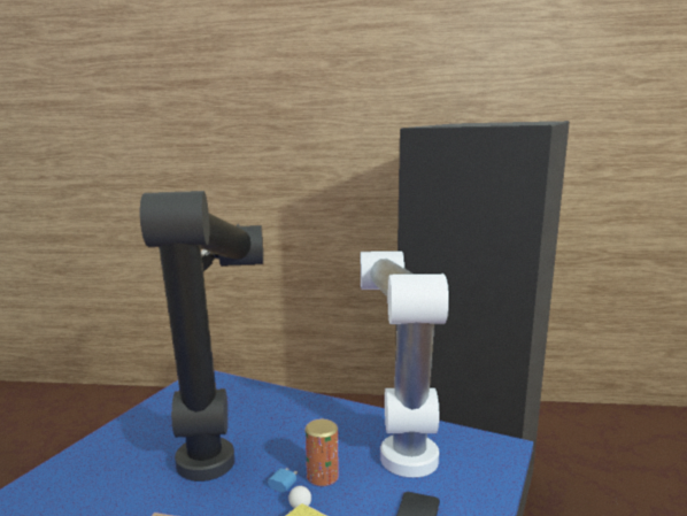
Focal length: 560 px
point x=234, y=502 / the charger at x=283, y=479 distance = 0.104m.
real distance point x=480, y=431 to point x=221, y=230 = 0.769m.
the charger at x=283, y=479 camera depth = 1.095m.
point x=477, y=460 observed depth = 1.209m.
